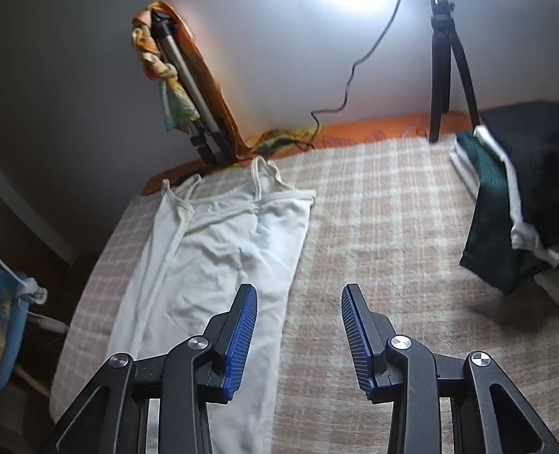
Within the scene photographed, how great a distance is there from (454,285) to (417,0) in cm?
36.4

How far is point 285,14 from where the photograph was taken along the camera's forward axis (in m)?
0.321

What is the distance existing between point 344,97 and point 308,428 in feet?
1.476

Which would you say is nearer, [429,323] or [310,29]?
[429,323]

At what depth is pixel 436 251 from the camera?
0.239m

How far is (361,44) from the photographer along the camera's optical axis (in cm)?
32.9

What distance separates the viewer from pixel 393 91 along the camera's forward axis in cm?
37.3

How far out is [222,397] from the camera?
0.211 ft

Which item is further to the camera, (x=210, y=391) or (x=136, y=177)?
(x=136, y=177)

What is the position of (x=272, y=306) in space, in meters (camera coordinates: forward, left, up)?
(0.258, 0.007, -0.076)

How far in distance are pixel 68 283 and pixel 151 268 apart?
1306mm

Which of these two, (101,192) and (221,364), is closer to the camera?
(221,364)

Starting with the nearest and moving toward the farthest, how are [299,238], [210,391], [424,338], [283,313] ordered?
[210,391] → [424,338] → [283,313] → [299,238]

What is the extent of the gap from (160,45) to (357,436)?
52.5 centimetres

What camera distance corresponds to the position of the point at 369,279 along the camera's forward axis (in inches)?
9.96

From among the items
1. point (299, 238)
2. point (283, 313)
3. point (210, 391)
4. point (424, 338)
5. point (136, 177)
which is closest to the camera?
point (210, 391)

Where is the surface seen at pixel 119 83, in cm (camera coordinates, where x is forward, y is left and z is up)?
(46.7, 35.6, 30.7)

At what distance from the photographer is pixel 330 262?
0.934 feet

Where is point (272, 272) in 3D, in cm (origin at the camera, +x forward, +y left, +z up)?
(28.4, 0.7, -4.7)

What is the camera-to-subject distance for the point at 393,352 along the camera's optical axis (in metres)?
0.068

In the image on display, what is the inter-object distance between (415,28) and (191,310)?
477 mm

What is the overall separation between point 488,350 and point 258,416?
198mm

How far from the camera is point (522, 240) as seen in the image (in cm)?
14.4
